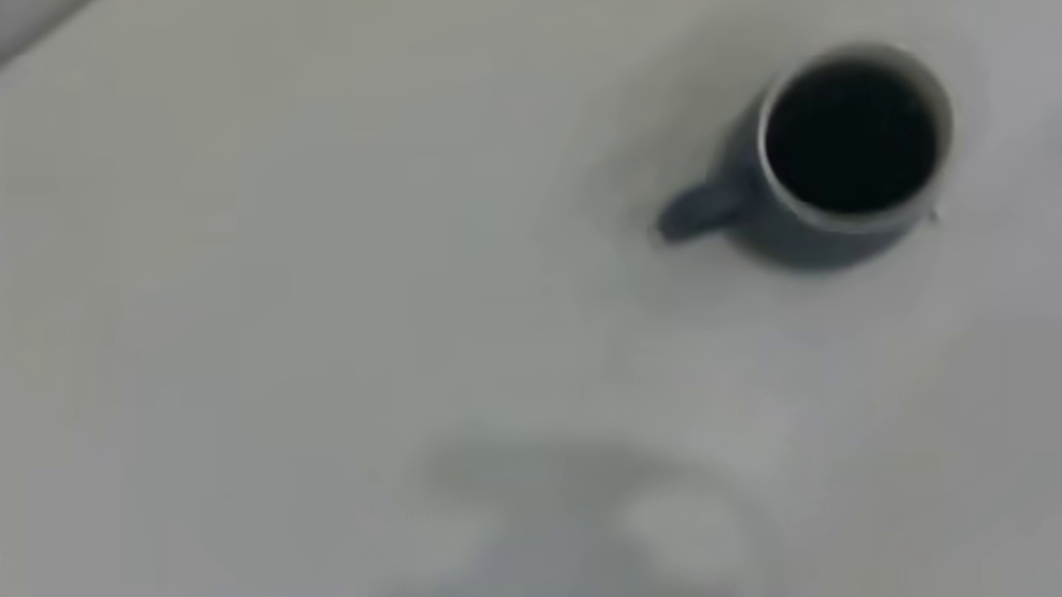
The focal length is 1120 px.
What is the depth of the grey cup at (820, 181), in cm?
50.6
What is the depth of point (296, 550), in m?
0.581
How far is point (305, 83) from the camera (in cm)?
58.6
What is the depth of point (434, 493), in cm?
57.4
